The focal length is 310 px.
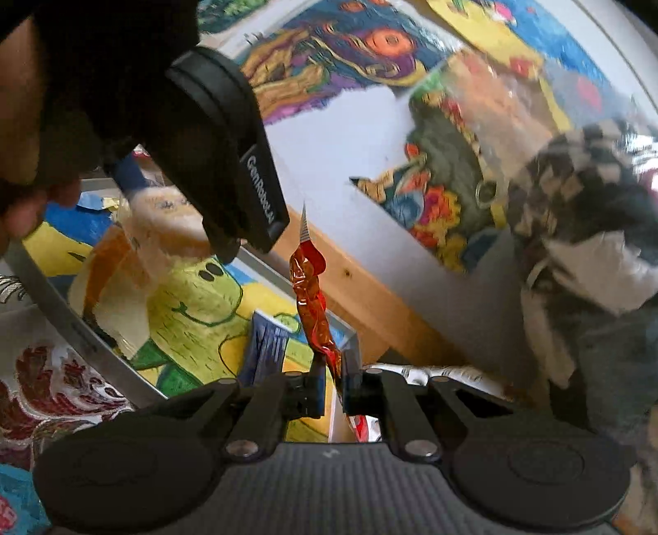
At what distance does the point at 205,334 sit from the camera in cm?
24.0

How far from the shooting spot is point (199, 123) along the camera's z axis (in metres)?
0.066

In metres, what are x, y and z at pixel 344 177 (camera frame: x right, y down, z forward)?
(0.016, -0.158, 0.424)

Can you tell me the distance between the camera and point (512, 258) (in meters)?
0.447

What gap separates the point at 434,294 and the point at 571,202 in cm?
27.1

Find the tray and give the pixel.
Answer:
[54, 304]

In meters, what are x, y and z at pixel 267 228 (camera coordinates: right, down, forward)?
(-0.024, -0.022, 0.111)

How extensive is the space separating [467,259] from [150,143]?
0.456 meters

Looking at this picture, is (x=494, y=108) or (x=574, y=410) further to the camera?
(x=494, y=108)

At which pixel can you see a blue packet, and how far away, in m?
(265,350), 0.254 m

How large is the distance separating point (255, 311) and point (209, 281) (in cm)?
6.3

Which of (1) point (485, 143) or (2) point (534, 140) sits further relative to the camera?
(2) point (534, 140)

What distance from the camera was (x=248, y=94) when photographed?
7.0cm

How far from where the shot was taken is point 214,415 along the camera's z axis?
66 millimetres

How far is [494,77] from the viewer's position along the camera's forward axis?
39.7cm

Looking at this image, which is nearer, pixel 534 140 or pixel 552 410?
pixel 552 410

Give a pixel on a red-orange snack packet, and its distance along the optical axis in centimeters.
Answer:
[311, 296], 14.8 centimeters

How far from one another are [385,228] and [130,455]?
42.5 cm

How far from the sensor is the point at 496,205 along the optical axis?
43.3 centimetres

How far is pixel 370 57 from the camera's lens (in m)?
0.393
